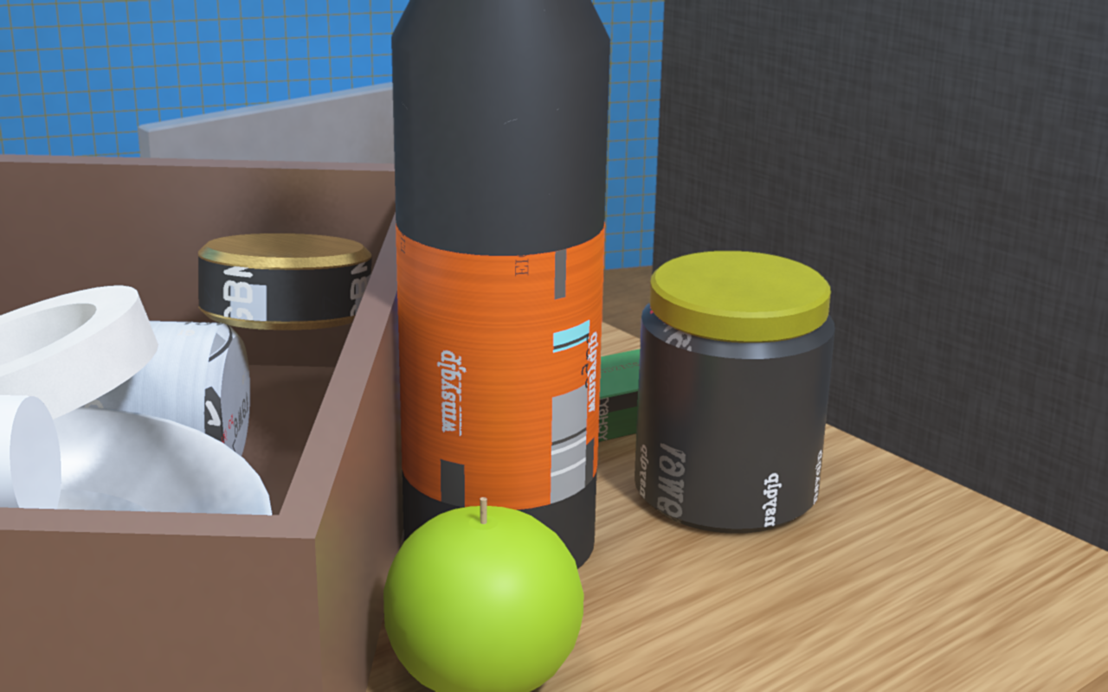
Determine the physical width of the jar located at [733, 390]. -> I'd say 3 inches.
Need depth of the jar located at [733, 390] from the camera. -> The camera is 27 inches from the jar located at [733, 390].
What would a ruler say the jar located at [733, 390] is, lengthwise? -> I'd guess 5 inches.
